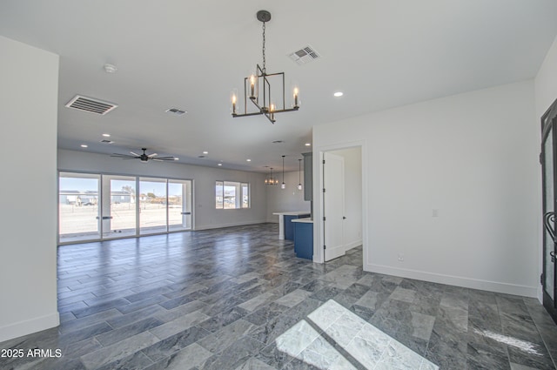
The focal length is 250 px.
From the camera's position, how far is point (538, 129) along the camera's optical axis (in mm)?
3406

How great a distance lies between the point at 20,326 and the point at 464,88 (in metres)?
6.21

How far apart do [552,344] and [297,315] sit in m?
2.50

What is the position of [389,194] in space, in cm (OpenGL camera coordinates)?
(203, -17, -458)

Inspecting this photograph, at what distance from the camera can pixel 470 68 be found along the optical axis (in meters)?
3.15

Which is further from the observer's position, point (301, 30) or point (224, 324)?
point (224, 324)

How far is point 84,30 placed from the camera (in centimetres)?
241

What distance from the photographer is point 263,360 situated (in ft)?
7.22

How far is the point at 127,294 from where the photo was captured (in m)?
3.82

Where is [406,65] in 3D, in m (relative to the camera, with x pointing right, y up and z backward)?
(1.56, 1.46, -3.07)

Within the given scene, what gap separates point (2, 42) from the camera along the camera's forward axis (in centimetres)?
254

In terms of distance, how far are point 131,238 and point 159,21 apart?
887 centimetres

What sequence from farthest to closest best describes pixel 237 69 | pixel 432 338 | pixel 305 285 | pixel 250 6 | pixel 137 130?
pixel 137 130
pixel 305 285
pixel 237 69
pixel 432 338
pixel 250 6

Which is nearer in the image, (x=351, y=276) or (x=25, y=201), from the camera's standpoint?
(x=25, y=201)

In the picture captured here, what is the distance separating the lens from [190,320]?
2.96 meters

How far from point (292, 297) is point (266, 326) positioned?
2.89 feet

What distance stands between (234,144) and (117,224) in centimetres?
582

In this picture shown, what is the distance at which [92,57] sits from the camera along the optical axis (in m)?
2.88

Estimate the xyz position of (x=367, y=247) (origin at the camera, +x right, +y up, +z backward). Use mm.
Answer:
(1709, -1201, -4801)

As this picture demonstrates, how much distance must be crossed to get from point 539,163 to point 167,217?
11139 mm

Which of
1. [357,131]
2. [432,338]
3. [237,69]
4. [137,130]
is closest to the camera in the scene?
[432,338]

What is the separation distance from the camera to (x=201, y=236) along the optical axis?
973 cm

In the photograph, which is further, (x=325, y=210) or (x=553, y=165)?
(x=325, y=210)
